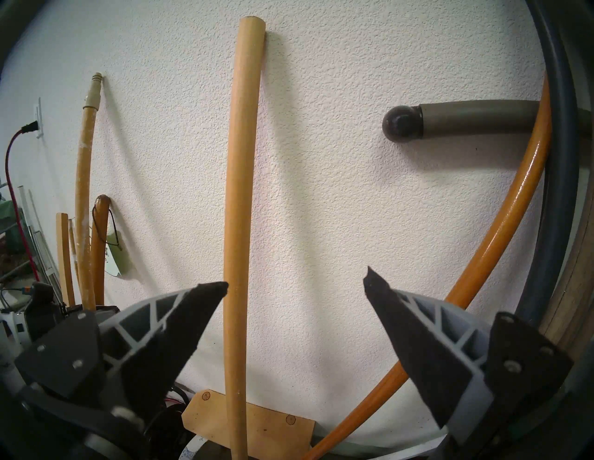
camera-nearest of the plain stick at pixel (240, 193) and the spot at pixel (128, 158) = The plain stick at pixel (240, 193)
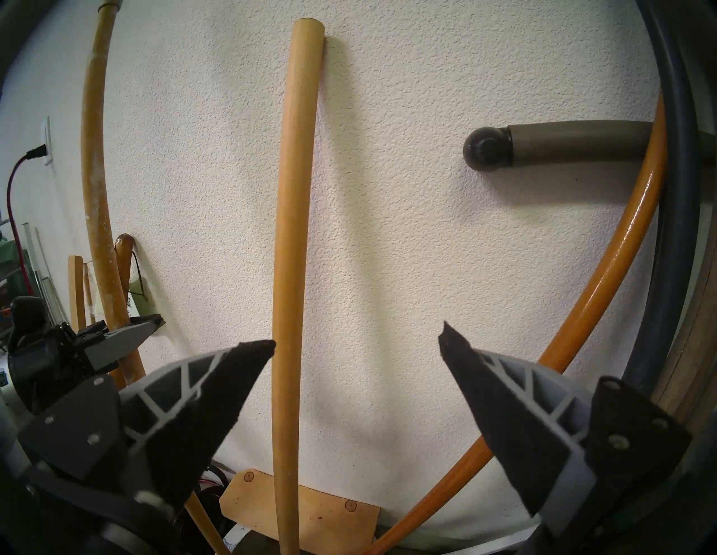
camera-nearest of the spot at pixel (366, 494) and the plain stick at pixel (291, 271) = The plain stick at pixel (291, 271)
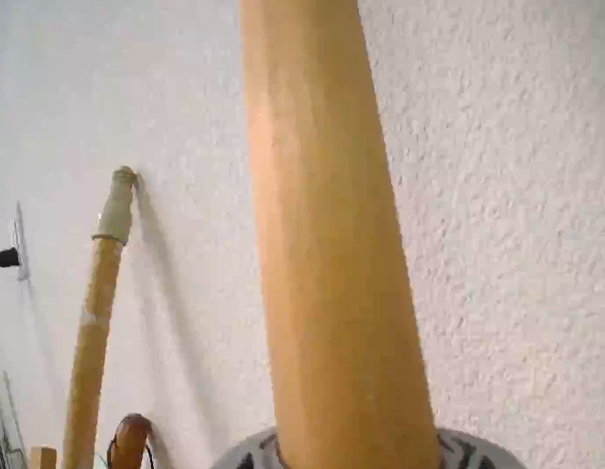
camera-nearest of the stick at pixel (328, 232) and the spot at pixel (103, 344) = The stick at pixel (328, 232)
